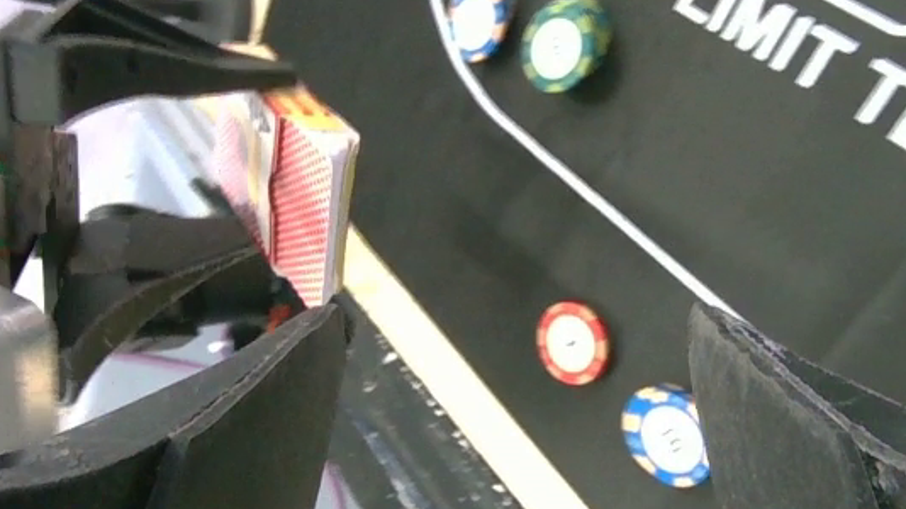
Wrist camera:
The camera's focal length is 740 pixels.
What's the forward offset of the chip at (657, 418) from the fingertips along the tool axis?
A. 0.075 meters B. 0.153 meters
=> A
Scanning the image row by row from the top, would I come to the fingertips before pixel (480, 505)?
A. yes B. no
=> A
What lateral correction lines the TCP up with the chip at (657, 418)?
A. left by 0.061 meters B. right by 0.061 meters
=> B
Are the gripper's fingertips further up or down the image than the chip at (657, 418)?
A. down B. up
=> B
